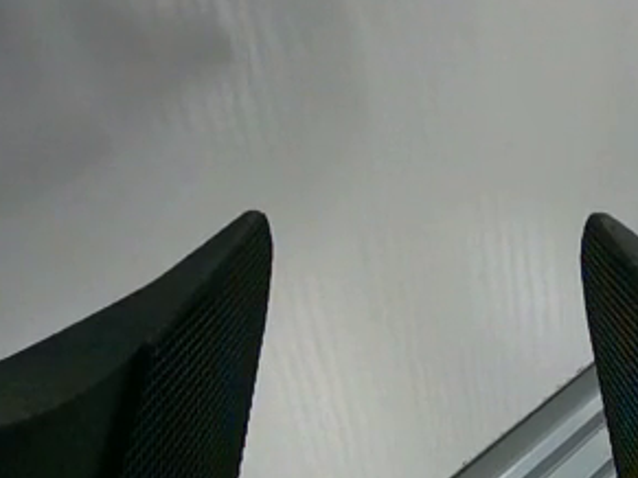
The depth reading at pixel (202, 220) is one hundred eighty-six millimetres.
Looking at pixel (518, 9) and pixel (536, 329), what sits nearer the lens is pixel (518, 9).
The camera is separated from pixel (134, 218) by one hundred seventy-seven millimetres.
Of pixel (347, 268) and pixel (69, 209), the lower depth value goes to pixel (69, 209).
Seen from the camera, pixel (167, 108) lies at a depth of one hundred seventy-one millimetres.
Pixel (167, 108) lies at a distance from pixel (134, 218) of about twenty-three millimetres.
